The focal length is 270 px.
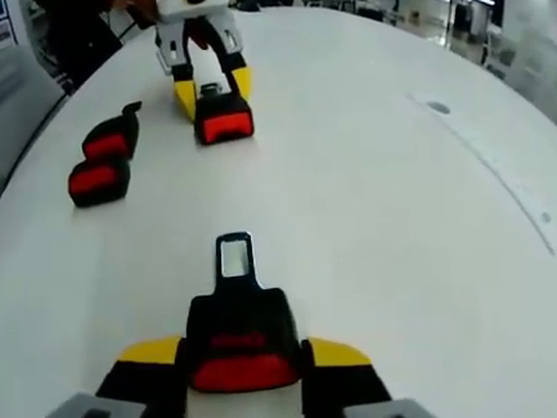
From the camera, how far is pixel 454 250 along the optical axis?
165 millimetres

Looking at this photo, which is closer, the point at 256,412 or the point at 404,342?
the point at 256,412

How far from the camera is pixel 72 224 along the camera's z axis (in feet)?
0.571

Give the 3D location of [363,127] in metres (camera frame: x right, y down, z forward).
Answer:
(0.091, -0.085, 0.269)

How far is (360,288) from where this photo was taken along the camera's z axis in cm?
14.7

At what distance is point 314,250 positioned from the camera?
0.540 feet

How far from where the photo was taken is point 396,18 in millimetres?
4126

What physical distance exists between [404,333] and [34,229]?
0.296m

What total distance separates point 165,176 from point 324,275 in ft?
0.493

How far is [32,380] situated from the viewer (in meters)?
0.087

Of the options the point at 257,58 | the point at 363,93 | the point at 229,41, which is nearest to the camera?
the point at 229,41

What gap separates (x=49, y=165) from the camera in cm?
23.7

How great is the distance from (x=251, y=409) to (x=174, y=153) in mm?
216

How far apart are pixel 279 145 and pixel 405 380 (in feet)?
0.676

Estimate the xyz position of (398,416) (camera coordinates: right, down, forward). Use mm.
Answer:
(34, 53, 51)

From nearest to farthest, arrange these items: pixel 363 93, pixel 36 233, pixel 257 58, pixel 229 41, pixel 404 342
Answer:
pixel 404 342
pixel 36 233
pixel 229 41
pixel 363 93
pixel 257 58

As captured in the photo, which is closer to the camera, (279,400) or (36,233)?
(279,400)

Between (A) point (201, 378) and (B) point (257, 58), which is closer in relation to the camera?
(A) point (201, 378)

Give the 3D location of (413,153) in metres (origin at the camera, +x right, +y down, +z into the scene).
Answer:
(0.135, -0.054, 0.241)

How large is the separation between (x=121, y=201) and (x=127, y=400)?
0.570ft

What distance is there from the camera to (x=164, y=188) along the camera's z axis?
0.663ft

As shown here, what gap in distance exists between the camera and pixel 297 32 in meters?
0.648

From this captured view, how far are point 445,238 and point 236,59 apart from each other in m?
0.266
